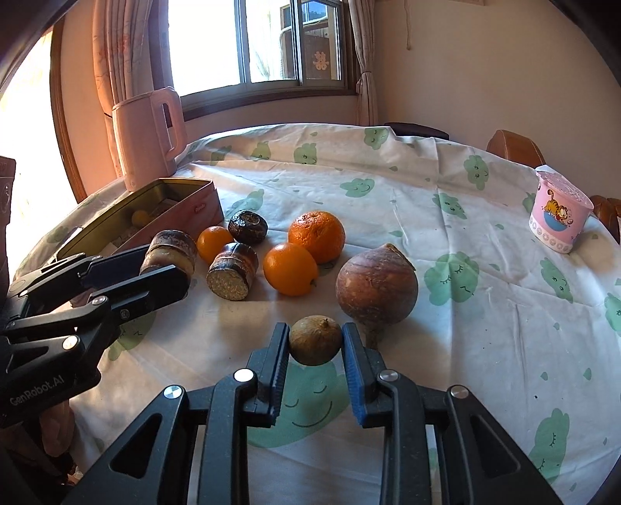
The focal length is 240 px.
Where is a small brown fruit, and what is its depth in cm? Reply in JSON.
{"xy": [315, 340], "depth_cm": 10.4}
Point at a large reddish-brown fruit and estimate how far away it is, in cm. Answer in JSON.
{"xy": [376, 289], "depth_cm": 11.9}
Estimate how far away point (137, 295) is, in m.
0.085
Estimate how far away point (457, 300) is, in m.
0.153
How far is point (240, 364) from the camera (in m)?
0.130
